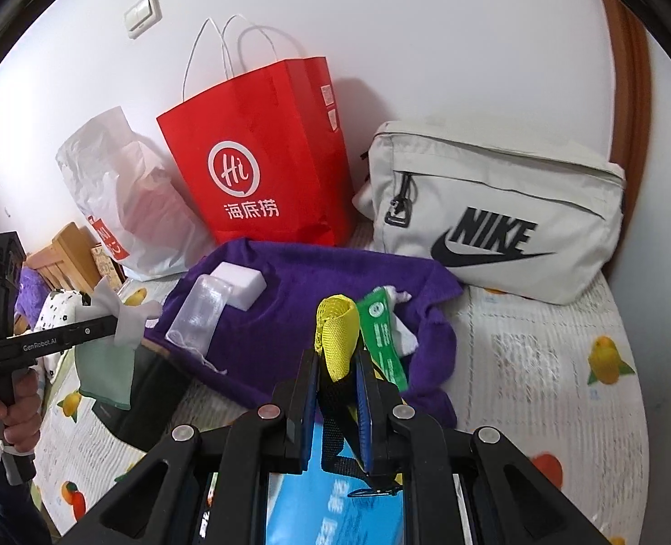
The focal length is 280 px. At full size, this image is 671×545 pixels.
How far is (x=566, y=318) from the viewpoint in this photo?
24.8cm

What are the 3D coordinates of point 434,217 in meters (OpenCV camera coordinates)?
(0.109, -0.061, 0.289)

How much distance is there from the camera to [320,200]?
0.343 m

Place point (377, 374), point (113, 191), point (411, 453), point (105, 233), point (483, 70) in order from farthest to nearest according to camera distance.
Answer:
point (105, 233)
point (113, 191)
point (483, 70)
point (377, 374)
point (411, 453)

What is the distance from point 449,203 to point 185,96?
0.481 m

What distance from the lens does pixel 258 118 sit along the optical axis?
0.280 m

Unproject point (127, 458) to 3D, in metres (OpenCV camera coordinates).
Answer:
(-0.257, 0.223, 0.213)

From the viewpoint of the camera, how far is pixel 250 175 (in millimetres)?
335

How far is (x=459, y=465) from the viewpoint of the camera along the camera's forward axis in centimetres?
5.7

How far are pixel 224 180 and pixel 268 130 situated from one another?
0.108 m

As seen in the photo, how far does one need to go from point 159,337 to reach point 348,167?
14.11 inches

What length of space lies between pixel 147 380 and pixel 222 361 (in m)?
0.096

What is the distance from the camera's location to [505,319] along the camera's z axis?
27.0cm

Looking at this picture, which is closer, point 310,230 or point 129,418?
point 129,418

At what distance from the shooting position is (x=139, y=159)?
346 millimetres

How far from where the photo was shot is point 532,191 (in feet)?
0.764

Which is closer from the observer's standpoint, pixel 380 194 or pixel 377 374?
pixel 377 374

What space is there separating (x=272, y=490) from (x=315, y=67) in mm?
459

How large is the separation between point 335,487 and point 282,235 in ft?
1.071

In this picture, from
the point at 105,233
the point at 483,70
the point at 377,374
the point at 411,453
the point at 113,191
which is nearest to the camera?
the point at 411,453

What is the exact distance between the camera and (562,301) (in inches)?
10.13

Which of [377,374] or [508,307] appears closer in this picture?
[377,374]

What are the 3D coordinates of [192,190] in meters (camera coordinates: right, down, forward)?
(-0.227, -0.132, 0.390)
